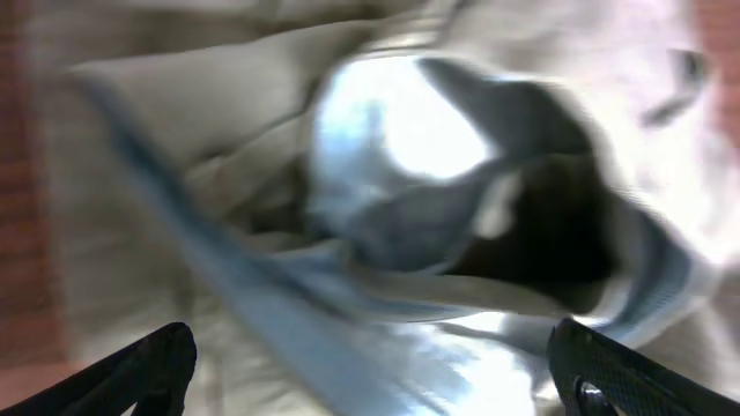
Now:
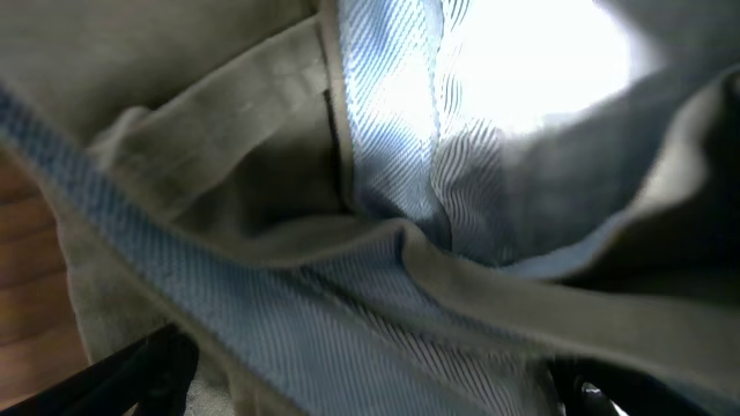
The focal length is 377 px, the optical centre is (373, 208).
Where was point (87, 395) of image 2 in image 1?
on the gripper
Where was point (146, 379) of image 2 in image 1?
on the gripper
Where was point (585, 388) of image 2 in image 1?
on the gripper
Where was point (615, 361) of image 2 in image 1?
on the gripper
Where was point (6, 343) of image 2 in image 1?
out of view
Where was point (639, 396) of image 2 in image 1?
on the gripper
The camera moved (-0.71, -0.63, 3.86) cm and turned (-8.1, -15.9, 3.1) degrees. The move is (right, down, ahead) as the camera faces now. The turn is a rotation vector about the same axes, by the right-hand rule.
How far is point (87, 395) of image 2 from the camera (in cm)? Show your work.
Same point in image 1: it moves with the camera, so can't triangulate
Depth by eye ≈ 6.2 cm
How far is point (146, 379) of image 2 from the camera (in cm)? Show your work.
Same point in image 1: it moves with the camera, so can't triangulate
Depth by eye ≈ 7.6 cm
